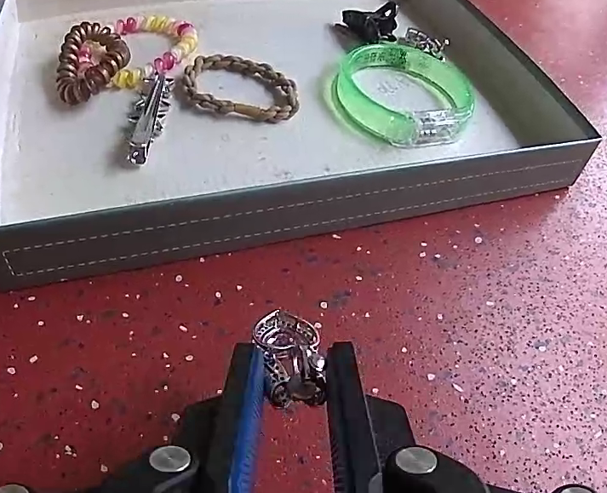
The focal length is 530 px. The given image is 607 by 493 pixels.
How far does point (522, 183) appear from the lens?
0.237m

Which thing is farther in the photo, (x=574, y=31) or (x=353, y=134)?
(x=574, y=31)

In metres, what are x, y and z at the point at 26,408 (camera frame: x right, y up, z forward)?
(-0.091, -0.054, 0.151)

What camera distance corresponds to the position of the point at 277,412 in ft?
0.547

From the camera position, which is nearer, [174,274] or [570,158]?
[174,274]

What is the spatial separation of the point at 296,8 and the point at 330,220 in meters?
0.188

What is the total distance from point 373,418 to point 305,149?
16.3cm

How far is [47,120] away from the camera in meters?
0.227

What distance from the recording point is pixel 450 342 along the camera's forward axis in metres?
0.193

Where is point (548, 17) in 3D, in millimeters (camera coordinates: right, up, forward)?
(227, 208, 412)

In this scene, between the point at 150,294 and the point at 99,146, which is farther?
the point at 99,146

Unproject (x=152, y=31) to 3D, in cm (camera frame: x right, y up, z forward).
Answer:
(-8.9, 12.6, 28.2)

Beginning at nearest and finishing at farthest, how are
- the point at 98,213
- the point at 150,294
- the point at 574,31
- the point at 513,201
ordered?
the point at 98,213
the point at 150,294
the point at 513,201
the point at 574,31

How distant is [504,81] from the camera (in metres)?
0.293

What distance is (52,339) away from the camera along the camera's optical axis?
0.550 ft

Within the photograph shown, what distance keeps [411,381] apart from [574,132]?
0.553 feet

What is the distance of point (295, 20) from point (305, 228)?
0.173m

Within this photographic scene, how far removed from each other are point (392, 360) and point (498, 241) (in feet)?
0.276

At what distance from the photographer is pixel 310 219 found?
200mm

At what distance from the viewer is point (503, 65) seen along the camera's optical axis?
29.2 cm

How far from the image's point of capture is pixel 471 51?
315 millimetres

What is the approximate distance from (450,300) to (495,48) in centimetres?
18.1

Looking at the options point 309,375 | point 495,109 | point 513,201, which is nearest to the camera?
point 309,375
